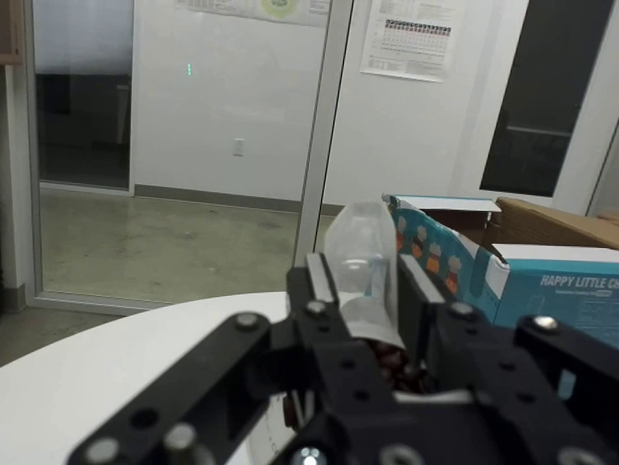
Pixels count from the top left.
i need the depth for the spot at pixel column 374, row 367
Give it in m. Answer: It's roughly 0.10 m from the lens.
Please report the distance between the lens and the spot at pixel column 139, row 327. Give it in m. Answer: I'd estimate 0.50 m.
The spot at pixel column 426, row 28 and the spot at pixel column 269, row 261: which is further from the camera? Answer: The spot at pixel column 426, row 28.
